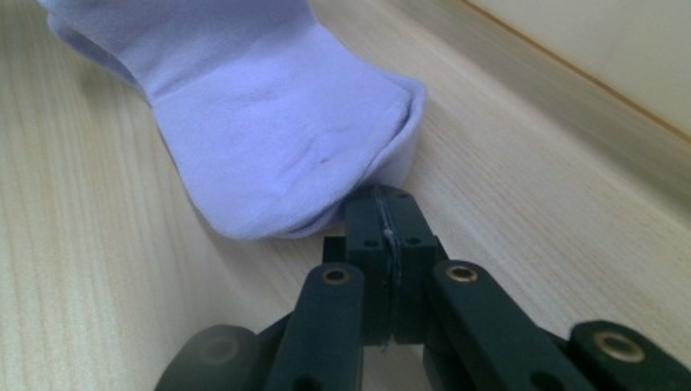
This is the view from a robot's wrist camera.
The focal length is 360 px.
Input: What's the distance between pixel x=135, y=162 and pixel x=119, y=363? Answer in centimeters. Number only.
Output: 7.6
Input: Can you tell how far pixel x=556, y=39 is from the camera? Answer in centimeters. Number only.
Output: 13.9
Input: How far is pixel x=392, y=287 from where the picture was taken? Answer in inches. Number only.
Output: 2.8
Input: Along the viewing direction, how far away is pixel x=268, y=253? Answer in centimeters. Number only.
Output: 11.6
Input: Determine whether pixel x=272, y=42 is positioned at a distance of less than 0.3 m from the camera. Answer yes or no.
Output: Yes.
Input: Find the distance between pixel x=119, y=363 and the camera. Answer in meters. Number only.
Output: 0.102
